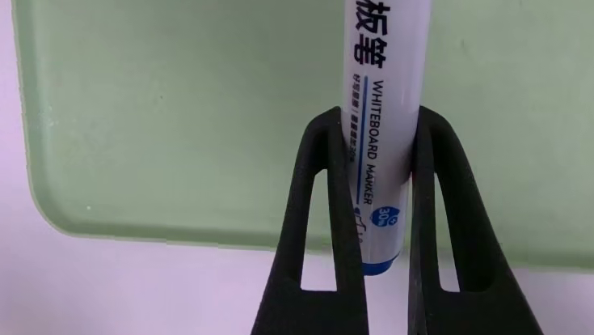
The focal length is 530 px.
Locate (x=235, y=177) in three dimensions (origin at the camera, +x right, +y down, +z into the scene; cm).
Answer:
(-3.6, 0.6, 31.9)

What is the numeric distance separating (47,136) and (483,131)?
276 millimetres

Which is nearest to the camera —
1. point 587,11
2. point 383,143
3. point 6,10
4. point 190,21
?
point 383,143

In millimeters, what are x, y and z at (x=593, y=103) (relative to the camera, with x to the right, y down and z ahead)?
(147, -31, 250)

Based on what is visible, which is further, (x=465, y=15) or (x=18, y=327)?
(x=18, y=327)

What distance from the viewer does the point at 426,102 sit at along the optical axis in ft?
0.91

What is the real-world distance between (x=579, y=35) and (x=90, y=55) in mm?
283

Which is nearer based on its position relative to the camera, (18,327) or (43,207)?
(43,207)

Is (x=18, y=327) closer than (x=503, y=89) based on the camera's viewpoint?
No

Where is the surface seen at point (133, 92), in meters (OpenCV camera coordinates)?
(-0.101, -0.047, 0.330)

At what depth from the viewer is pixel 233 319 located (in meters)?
0.34

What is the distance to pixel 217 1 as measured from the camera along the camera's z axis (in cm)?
30.2

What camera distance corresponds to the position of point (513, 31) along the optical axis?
0.26 metres

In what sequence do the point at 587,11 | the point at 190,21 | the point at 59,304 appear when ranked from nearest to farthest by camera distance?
1. the point at 587,11
2. the point at 190,21
3. the point at 59,304

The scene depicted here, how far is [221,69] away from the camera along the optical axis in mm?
309

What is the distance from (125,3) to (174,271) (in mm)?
171

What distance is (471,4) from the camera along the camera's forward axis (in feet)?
0.85

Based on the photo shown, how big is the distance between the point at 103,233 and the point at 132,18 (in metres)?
0.14

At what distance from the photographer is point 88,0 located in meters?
0.33

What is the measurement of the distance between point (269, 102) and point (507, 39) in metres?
0.13

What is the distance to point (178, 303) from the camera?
0.35 metres

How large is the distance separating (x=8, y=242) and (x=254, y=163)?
0.20 meters

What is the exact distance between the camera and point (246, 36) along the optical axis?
0.30 metres
